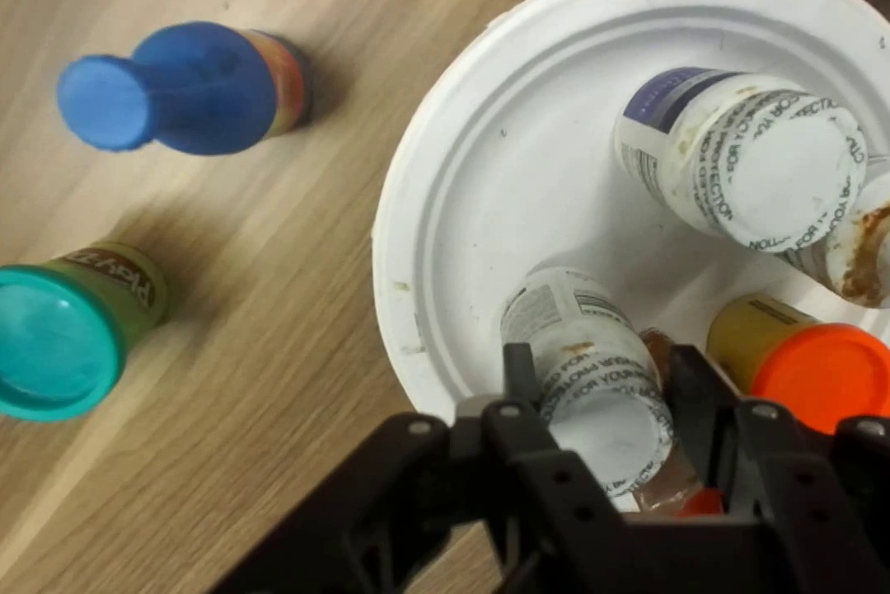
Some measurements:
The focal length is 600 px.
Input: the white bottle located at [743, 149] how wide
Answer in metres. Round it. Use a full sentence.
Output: Measured across, the white bottle located at [743, 149] comes to 0.04 metres.
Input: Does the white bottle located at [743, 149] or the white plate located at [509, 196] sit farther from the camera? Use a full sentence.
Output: Between the white plate located at [509, 196] and the white bottle located at [743, 149], the one that lies farther from the camera is the white plate.
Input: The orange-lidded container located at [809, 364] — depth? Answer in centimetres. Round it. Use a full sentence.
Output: Measured from the camera, the orange-lidded container located at [809, 364] is 20 centimetres away.
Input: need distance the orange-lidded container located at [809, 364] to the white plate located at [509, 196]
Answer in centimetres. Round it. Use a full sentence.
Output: From the orange-lidded container located at [809, 364] to the white plate located at [509, 196] it is 12 centimetres.
